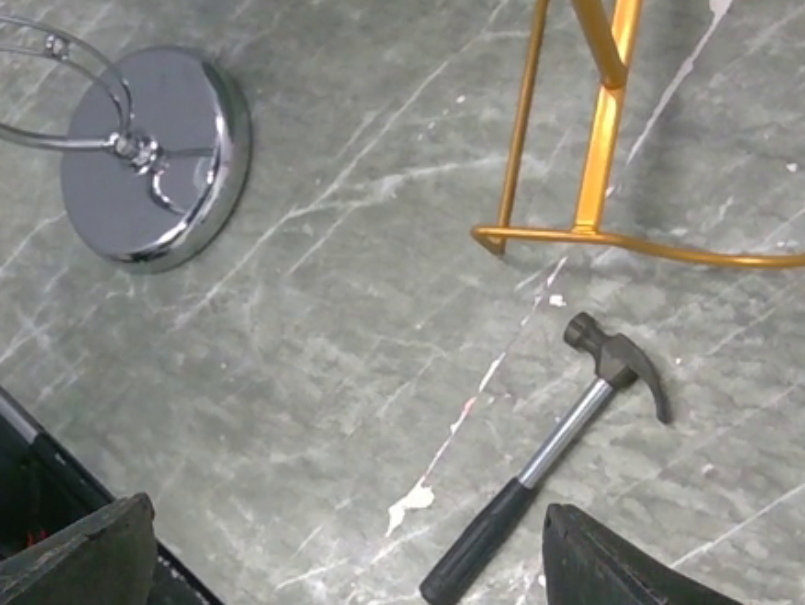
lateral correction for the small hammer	0.123 m right
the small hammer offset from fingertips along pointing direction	0.182 m
